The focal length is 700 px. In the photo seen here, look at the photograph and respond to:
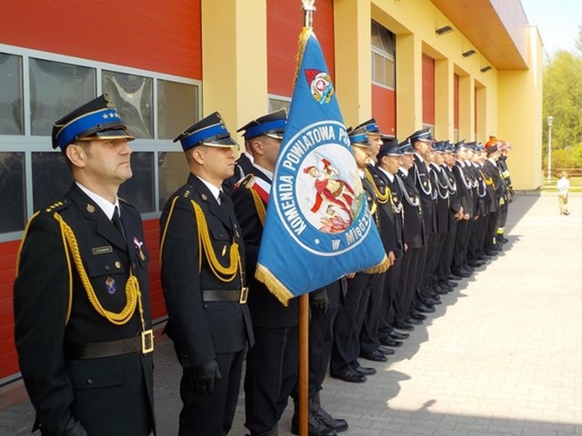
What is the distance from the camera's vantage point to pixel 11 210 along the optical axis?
5.02 meters

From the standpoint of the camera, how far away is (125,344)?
107 inches

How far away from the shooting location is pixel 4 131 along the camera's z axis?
4945 millimetres

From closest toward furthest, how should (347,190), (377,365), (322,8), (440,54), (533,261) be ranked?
1. (347,190)
2. (377,365)
3. (322,8)
4. (533,261)
5. (440,54)

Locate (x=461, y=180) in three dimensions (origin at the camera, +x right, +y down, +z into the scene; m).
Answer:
(2.51, -0.55, 10.27)

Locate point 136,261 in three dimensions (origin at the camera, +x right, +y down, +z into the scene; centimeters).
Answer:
(-62, 17, 282)

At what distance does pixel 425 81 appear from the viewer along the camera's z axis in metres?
17.9

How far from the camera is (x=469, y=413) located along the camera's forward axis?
4844 millimetres

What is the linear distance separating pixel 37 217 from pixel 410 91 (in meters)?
13.0

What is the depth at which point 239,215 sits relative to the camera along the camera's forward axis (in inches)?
158

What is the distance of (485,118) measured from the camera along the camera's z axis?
28734 millimetres

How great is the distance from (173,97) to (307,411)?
12.6 feet

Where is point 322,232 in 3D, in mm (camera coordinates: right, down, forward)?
(176, 79, 3908)

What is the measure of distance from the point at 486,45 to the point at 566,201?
21.3 ft

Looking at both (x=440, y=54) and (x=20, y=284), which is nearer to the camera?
(x=20, y=284)

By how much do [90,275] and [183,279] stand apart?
72cm

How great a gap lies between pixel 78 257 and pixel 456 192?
7666mm

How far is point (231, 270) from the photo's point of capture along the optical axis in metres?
3.50

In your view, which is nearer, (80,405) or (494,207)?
(80,405)

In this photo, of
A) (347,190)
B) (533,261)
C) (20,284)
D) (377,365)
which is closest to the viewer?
(20,284)

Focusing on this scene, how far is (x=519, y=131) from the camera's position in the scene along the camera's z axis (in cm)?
3177

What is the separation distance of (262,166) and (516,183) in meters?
30.5

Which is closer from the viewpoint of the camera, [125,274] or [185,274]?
[125,274]
